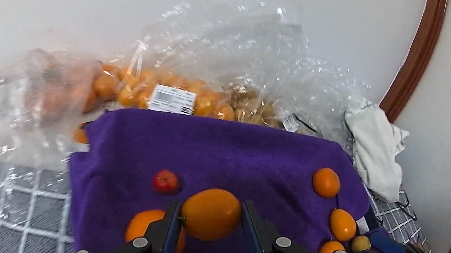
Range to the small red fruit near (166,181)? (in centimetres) Around 17.1 centimetres.
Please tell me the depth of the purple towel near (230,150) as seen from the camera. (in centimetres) Around 23.4 centimetres.
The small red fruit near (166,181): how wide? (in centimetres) Around 2.4 centimetres.
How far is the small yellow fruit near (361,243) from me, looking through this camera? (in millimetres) Around 166 millimetres.
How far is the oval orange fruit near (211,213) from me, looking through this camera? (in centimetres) Around 10.4 centimetres.
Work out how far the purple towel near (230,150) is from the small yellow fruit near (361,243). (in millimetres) Around 201 millimetres.
